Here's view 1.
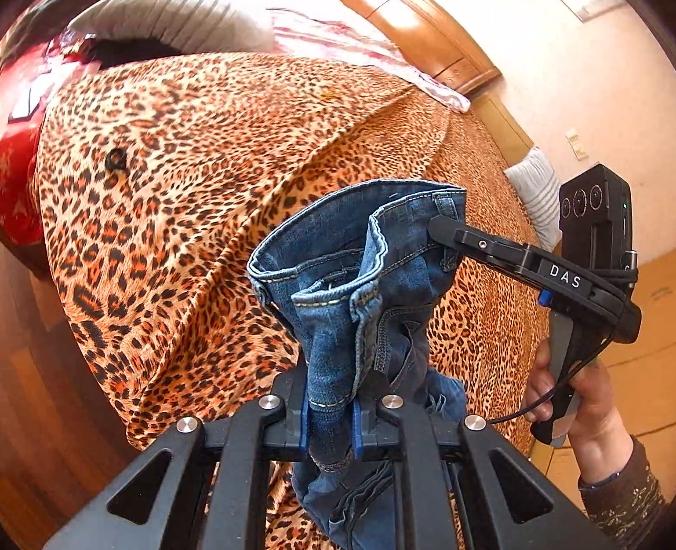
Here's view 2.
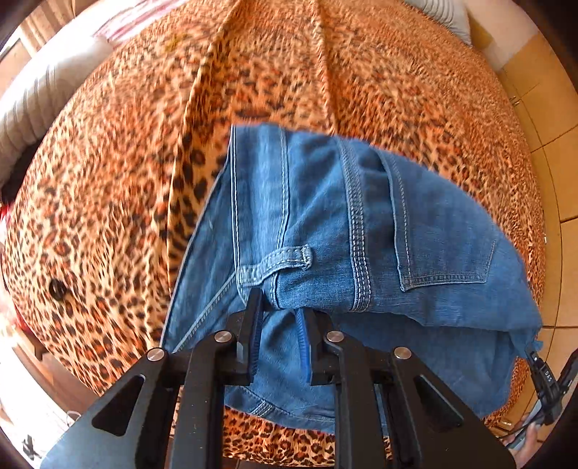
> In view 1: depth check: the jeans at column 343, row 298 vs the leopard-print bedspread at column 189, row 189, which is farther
Of the jeans at column 343, row 298 and the leopard-print bedspread at column 189, row 189, the one sitting further away is the leopard-print bedspread.
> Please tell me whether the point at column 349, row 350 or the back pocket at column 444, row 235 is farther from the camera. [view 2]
Of the point at column 349, row 350 and the back pocket at column 444, row 235, the one sitting further away is the back pocket at column 444, row 235.
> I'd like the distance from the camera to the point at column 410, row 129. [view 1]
The point at column 410, row 129 lies at roughly 51.8 cm from the camera.
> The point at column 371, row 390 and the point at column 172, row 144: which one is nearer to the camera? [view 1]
Of the two, the point at column 371, row 390 and the point at column 172, row 144, the one nearest the camera is the point at column 371, row 390.
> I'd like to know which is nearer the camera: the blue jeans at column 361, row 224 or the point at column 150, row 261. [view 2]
Of the blue jeans at column 361, row 224 and the point at column 150, row 261, the lower depth value goes to the blue jeans at column 361, row 224.
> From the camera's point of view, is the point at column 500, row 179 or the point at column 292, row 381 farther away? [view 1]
Ranking the point at column 292, row 381 and the point at column 500, row 179 by depth, the farther comes out as the point at column 500, row 179.
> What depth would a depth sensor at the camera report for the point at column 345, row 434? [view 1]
Looking through the camera, the point at column 345, row 434 is about 9.1 cm away.
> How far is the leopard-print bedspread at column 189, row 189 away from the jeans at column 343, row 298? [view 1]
The jeans at column 343, row 298 lies at a distance from the leopard-print bedspread at column 189, row 189 of about 21.0 cm.
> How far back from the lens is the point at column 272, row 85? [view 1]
Along the camera's viewing axis, the point at column 272, row 85 is 31.3 cm out.
